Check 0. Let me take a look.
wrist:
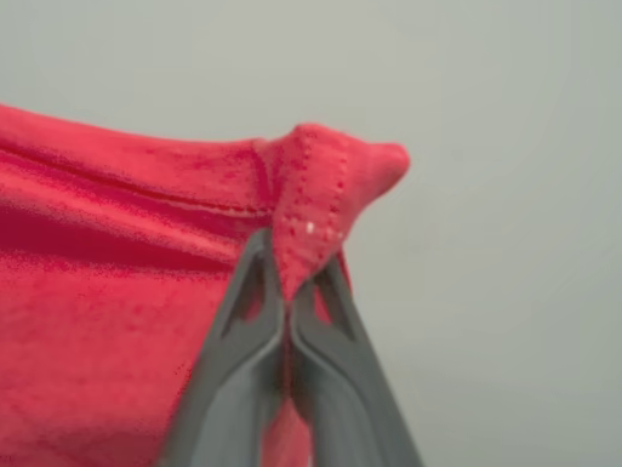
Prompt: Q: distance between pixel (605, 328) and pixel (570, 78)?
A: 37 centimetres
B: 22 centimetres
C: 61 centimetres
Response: B

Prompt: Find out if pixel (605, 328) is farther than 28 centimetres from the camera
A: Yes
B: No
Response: A

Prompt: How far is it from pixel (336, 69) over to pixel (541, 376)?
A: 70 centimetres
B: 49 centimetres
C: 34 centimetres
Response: C

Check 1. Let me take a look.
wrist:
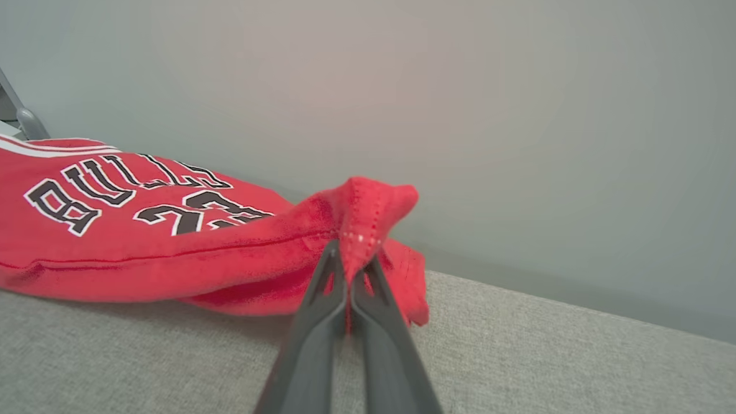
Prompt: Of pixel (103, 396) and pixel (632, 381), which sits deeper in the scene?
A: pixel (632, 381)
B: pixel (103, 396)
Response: A

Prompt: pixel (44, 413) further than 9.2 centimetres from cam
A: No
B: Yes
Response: B

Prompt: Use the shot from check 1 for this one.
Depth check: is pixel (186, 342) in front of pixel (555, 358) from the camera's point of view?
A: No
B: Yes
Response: B

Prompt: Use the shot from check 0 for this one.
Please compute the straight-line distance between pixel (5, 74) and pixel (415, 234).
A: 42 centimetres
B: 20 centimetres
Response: A

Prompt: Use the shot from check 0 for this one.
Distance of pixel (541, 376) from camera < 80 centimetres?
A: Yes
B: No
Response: A

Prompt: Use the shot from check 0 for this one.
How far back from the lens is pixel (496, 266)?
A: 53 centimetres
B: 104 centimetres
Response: A

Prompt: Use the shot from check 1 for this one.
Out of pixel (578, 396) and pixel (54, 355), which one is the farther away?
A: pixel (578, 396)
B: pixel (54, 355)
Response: A

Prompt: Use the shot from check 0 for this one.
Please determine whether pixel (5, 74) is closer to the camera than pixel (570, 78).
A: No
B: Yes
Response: A

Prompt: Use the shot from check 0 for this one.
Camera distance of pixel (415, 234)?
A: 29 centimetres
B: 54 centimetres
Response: B

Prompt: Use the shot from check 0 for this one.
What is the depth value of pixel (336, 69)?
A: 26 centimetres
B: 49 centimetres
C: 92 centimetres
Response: B

